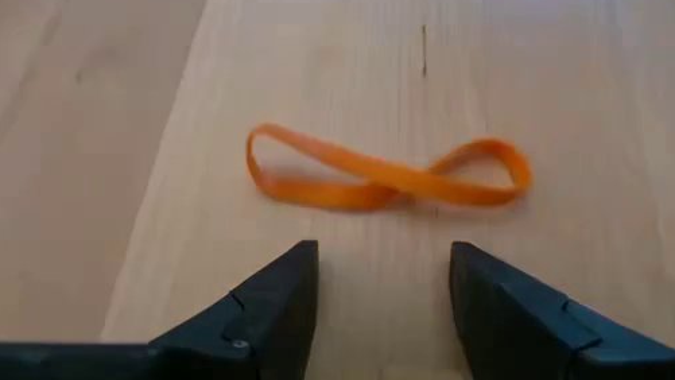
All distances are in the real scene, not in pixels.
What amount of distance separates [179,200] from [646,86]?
0.459 ft

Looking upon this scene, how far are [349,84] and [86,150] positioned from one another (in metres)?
0.074

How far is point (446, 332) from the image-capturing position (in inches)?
3.98

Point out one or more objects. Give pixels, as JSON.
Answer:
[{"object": "orange rubber band", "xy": [391, 174]}]

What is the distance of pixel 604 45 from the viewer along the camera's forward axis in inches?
5.37

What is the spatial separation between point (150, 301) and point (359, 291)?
4.9 centimetres

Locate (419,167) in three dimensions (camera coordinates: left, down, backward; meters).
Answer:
(-0.022, -0.006, -0.117)

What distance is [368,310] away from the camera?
10.2 cm

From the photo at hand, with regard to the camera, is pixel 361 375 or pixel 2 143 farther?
pixel 2 143

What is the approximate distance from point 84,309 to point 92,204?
26mm

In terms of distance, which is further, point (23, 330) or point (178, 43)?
point (178, 43)

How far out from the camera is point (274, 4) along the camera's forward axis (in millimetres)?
141

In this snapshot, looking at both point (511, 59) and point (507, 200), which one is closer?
point (507, 200)

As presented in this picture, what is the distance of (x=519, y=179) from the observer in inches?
4.58

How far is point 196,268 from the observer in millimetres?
105

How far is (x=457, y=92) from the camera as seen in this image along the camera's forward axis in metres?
0.128

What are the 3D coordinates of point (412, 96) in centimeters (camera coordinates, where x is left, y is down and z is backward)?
(-2.2, -2.7, -12.7)

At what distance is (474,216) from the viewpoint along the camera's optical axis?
0.112 m
